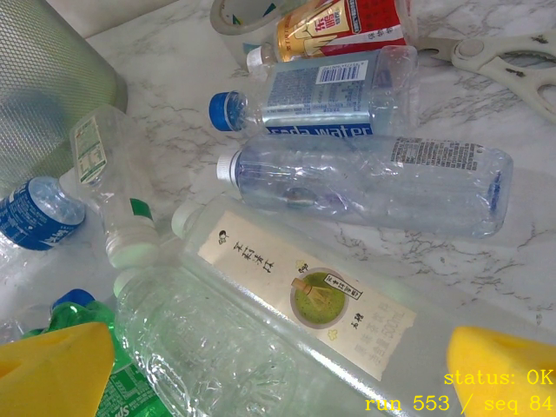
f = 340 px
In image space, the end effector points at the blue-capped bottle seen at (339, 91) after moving up.
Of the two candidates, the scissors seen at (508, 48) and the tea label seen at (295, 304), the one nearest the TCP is the tea label.
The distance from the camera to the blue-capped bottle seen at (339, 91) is 213mm.
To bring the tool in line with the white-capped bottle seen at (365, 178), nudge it right.
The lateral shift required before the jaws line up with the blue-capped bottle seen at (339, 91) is 36mm right.
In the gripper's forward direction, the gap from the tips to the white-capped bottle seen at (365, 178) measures 110mm.
